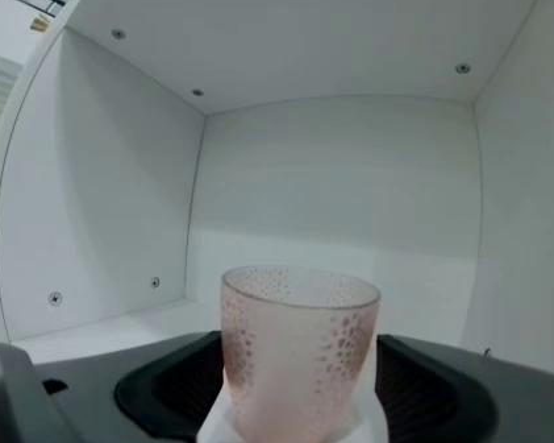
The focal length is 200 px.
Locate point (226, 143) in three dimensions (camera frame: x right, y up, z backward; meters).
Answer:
(-0.073, 0.114, -0.281)

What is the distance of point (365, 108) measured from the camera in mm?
207

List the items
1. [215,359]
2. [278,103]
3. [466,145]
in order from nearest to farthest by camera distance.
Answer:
1. [215,359]
2. [466,145]
3. [278,103]

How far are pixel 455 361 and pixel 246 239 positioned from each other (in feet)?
0.778

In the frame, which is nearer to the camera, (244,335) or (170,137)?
(244,335)

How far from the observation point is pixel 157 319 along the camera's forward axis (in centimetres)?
21.1

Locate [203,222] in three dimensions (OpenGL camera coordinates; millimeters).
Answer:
(-109, 0, -287)

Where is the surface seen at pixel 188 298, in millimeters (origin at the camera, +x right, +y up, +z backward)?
(-143, -120, -291)

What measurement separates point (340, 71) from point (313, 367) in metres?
0.257

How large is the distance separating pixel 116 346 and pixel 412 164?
1.175 feet

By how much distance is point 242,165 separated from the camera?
10.51 inches

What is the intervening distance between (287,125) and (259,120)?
0.044m

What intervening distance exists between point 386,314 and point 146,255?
30.2 centimetres

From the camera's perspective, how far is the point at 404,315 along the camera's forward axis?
17.2 cm

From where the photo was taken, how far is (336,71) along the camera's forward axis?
0.189m

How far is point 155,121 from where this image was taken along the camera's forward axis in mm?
234

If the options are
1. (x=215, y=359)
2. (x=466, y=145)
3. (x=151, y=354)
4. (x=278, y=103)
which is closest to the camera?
(x=151, y=354)

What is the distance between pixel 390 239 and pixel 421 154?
0.098m

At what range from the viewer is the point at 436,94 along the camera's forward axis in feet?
0.551

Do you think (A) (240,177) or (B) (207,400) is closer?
(B) (207,400)

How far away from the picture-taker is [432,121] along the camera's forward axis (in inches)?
6.87

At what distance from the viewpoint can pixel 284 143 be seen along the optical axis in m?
0.244
